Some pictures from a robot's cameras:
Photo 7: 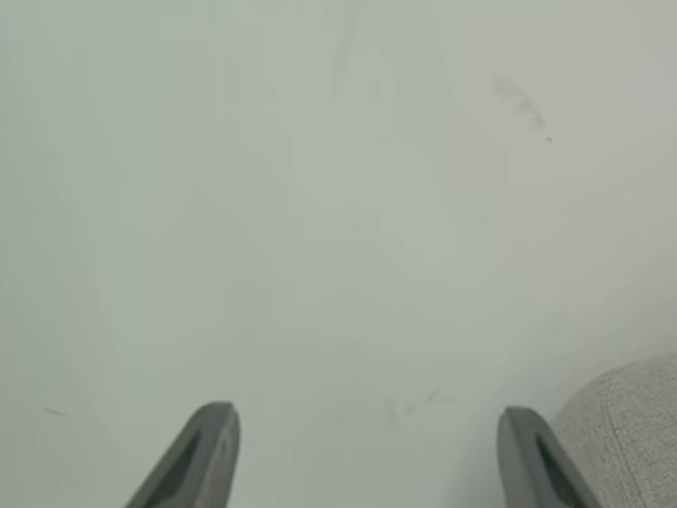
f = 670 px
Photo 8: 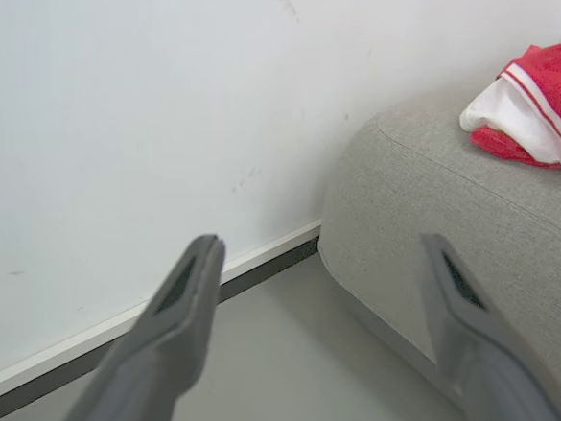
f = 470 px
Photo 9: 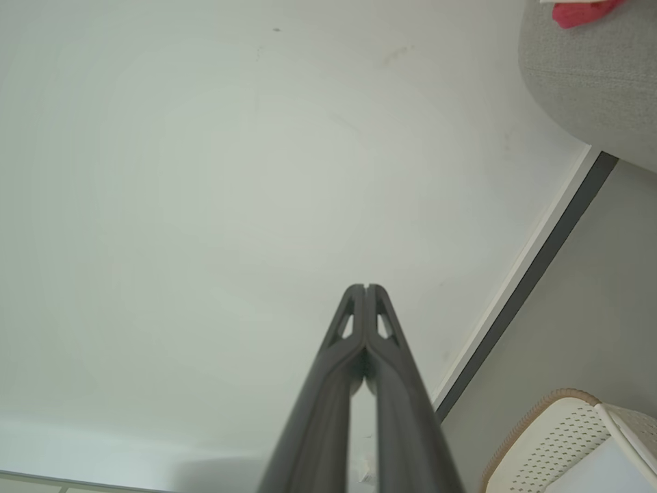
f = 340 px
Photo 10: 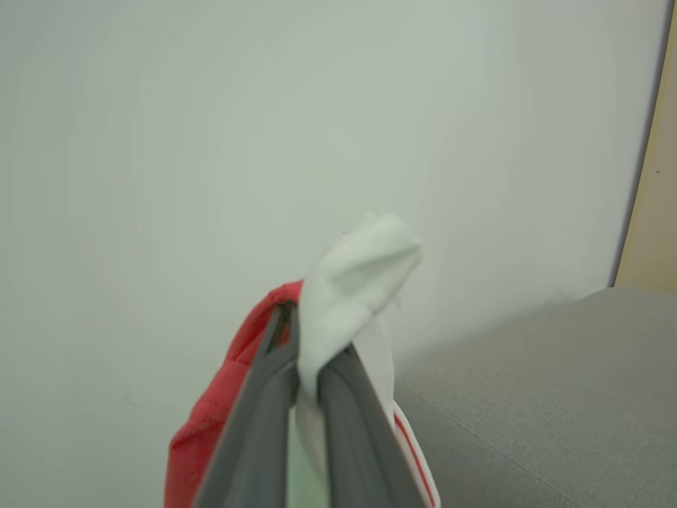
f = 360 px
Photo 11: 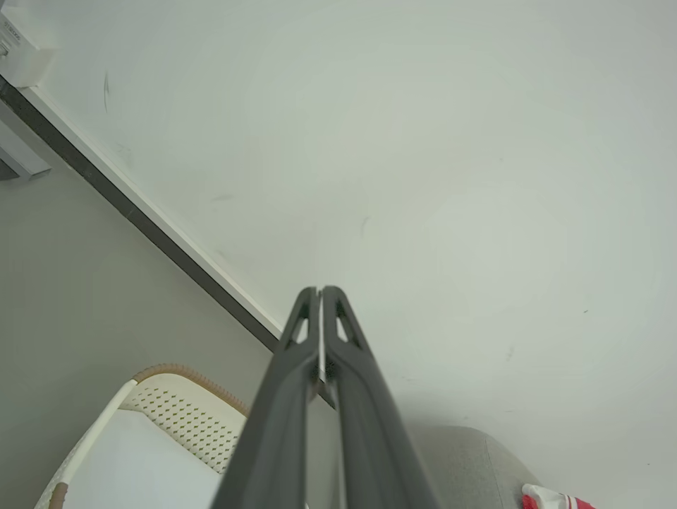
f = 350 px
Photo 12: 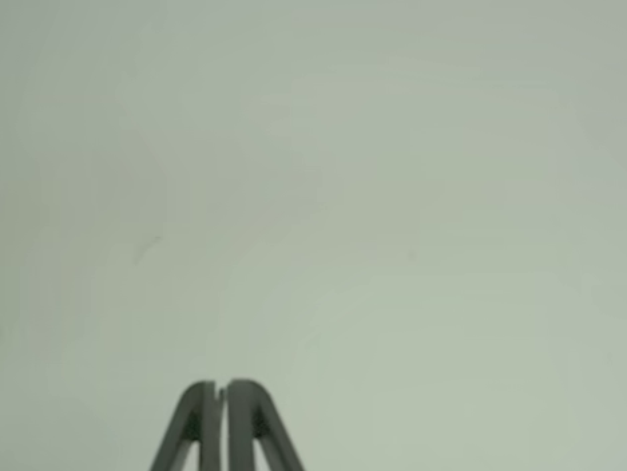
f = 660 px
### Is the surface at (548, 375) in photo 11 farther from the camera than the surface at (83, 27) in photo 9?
Yes.

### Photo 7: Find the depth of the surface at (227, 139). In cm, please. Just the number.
43.8

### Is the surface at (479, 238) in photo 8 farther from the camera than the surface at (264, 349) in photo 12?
No.

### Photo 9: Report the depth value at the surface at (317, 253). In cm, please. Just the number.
63.7

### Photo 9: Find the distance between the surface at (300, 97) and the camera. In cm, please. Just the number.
51.3

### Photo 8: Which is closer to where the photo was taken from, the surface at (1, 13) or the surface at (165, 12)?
surface at (1, 13)

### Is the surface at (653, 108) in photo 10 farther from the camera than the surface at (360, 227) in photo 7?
Yes.

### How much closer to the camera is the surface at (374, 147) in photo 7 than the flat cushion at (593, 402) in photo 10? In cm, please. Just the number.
16.2

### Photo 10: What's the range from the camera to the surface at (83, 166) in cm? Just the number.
42.3

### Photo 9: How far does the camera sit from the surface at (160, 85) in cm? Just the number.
51.4

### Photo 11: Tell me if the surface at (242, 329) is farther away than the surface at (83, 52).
Yes.

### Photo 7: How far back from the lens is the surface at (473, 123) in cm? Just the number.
42.1

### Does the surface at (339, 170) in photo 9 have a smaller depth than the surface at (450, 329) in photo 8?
No.

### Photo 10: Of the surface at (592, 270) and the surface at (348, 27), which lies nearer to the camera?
surface at (348, 27)

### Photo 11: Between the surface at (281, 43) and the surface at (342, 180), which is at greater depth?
surface at (342, 180)

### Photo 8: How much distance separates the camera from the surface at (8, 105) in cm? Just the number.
42.2

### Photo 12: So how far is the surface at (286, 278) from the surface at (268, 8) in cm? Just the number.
23.1

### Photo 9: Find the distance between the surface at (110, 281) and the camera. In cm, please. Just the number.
68.0

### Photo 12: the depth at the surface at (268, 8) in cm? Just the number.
55.6

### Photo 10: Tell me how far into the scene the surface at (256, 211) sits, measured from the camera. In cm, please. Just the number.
58.2

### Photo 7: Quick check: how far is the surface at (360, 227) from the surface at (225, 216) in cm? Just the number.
9.0

